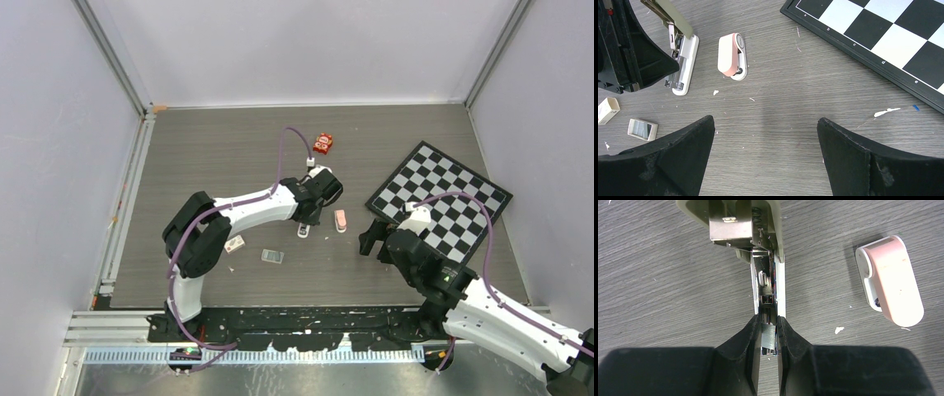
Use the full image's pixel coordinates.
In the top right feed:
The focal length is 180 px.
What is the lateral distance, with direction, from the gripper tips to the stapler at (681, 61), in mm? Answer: Roughly 136 mm left for the stapler at (681, 61).
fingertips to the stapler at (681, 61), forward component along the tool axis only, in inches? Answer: Around 5.7 in forward.
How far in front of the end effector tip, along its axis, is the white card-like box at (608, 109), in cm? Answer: Close to 12.4 cm.
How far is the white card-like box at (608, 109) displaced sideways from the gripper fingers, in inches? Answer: Best guess: 12.2 in left.
